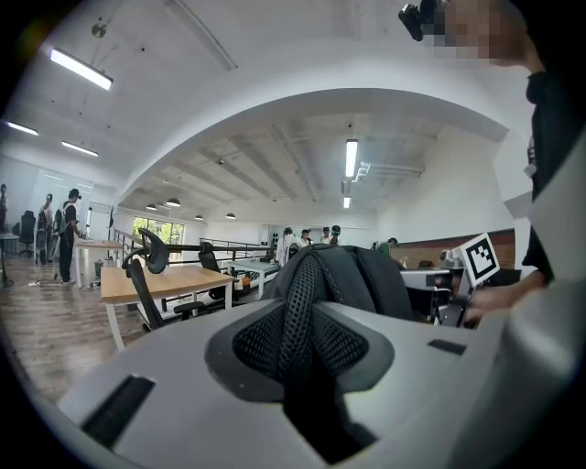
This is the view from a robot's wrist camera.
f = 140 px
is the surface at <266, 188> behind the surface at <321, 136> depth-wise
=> yep
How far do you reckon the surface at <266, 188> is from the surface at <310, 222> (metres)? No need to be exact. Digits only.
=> 2.7
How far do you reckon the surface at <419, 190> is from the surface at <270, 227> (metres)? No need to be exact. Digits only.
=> 6.2
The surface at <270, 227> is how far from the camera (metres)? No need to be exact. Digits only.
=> 7.0
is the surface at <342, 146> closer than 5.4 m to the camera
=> yep
